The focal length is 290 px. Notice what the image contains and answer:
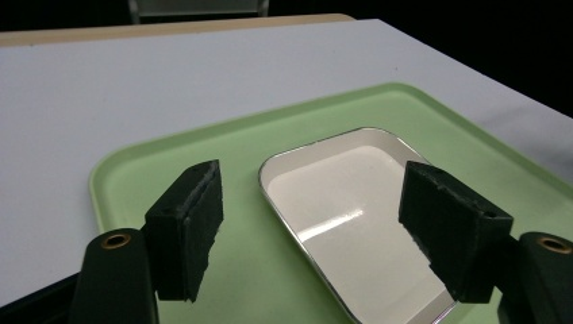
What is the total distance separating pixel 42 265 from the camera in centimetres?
17.5

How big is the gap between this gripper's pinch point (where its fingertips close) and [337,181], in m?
0.146

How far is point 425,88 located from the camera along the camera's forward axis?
0.422 metres

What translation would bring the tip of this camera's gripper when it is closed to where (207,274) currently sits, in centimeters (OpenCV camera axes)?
(-5.9, 6.2, 6.7)

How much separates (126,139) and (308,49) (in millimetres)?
310

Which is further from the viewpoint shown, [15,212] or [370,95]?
[370,95]

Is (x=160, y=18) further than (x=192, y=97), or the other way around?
(x=160, y=18)

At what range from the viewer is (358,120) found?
1.076 feet

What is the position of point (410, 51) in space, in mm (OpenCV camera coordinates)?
(218, -195, 516)

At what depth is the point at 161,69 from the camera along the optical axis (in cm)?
35.2

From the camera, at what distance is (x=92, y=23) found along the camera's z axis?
4.048ft

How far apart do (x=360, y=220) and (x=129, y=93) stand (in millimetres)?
266

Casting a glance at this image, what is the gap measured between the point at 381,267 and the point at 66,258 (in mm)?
203

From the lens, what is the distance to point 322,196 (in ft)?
0.788

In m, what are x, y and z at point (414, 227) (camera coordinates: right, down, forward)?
(0.041, 0.021, 0.094)

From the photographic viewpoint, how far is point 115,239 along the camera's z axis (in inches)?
2.62

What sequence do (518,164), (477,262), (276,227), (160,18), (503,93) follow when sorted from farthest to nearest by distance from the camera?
(160,18), (503,93), (518,164), (276,227), (477,262)

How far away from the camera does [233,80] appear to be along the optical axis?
0.358 m

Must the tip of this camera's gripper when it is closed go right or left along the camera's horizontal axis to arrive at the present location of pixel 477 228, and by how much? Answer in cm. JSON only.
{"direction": "right", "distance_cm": 3.5}

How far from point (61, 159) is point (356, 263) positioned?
241 millimetres

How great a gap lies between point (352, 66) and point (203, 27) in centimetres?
26.8

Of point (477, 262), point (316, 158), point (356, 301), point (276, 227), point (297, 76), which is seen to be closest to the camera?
point (477, 262)

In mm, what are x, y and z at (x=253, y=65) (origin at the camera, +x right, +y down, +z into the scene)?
(-45, -130, 394)

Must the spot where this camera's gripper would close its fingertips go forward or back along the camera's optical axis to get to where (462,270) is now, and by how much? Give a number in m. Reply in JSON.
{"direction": "back", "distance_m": 0.041}

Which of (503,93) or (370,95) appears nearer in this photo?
(370,95)

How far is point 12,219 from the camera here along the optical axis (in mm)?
192

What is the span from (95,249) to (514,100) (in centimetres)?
54.7
